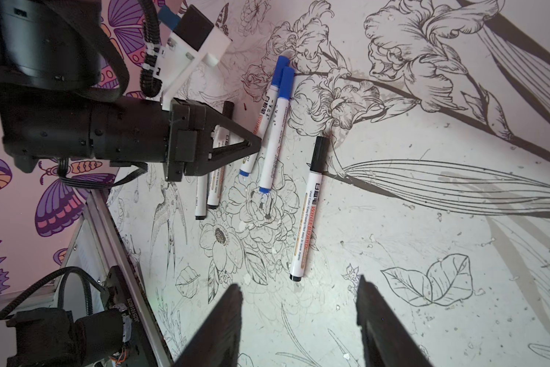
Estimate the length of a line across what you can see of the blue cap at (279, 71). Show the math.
Actual size ≈ 3.3 cm
Endpoints: (275, 85), (284, 56)
Size in the image = √((284 - 275)² + (85 - 56)²) = 30 px
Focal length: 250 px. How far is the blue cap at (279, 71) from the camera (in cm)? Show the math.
Depth = focal length · actual size / size in the image = 250 · 3.3 / 30 = 27.5 cm
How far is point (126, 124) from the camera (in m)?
0.21
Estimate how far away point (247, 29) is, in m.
0.35
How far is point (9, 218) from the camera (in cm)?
50.0
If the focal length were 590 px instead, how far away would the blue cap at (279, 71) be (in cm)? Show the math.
Depth = focal length · actual size / size in the image = 590 · 3.3 / 30 = 64.9 cm
